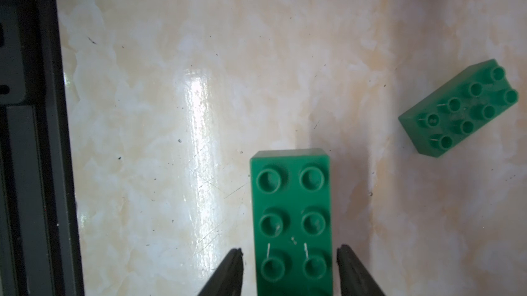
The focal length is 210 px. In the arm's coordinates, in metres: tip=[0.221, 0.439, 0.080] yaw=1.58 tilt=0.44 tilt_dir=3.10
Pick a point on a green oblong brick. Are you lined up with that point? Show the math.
Green oblong brick: pixel (292, 215)
Where the gripper would land: (292, 261)
Gap right in the image ≈ -0.001 m
Gap up in the image ≈ 0.022 m
Image right, in the arm's axes = (cos(yaw), sin(yaw)) = (cos(1.58), sin(1.58)) = (-0.009, 1.000)
Image up, in the arm's axes = (-sin(yaw), cos(yaw)) = (-1.000, -0.009)
Move = gap right × image right + gap up × image up = -0.001 × (-0.009, 1.000) + 0.022 × (-1.000, -0.009) = (-0.022, -0.001) m
Goal = tip + move = (0.221, 0.439) + (-0.022, -0.001) = (0.199, 0.438) m
Distance to move = √((-0.022)² + (-0.001)²) = 0.022 m
Lined up (within 0.02 m)? 0.022 ≥ 0.02, so no
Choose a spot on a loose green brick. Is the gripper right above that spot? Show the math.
Loose green brick: pixel (459, 108)
Where the gripper would land: (292, 261)
Gap right in the image ≈ 0.108 m
Gap up in the image ≈ 0.070 m
Image right, in the arm's axes = (cos(yaw), sin(yaw)) = (cos(1.58), sin(1.58)) = (-0.009, 1.000)
Image up, in the arm's axes = (-sin(yaw), cos(yaw)) = (-1.000, -0.009)
Move = gap right × image right + gap up × image up = 0.108 × (-0.009, 1.000) + 0.070 × (-1.000, -0.009) = (-0.071, 0.107) m
Goal = tip + move = (0.221, 0.439) + (-0.071, 0.107) = (0.150, 0.546) m
Distance to move = √((-0.071)² + 0.107²) = 0.128 m
Lined up (within 0.02 m)? 0.128 ≥ 0.02, so no
